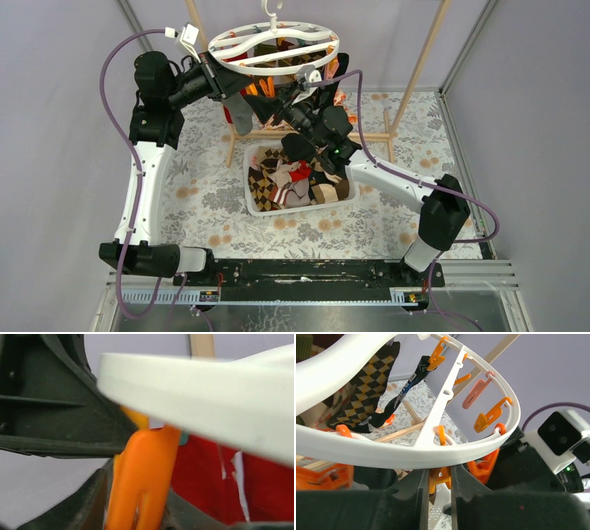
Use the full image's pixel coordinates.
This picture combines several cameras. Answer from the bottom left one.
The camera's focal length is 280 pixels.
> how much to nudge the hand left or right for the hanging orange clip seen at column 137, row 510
right: 5 mm
